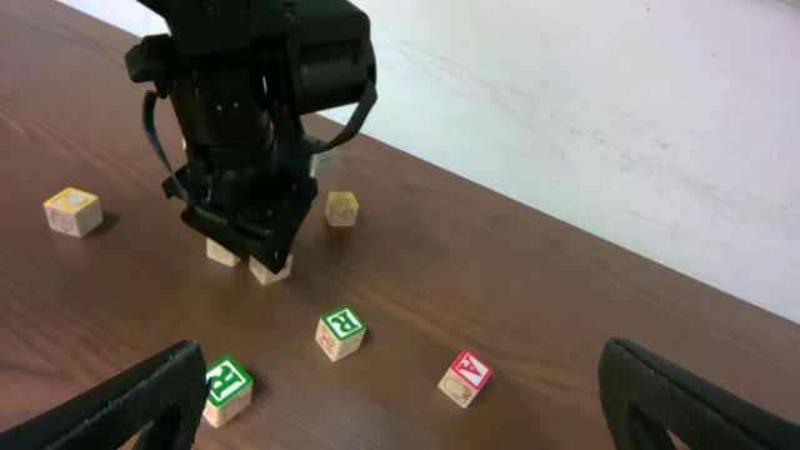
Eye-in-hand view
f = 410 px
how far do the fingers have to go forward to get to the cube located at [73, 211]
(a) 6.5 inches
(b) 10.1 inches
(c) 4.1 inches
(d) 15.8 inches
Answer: b
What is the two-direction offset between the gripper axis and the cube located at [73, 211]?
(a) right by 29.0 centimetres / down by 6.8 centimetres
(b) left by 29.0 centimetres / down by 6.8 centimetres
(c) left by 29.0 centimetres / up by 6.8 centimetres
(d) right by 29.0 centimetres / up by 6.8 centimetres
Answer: b
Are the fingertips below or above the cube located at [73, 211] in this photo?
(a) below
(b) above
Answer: a
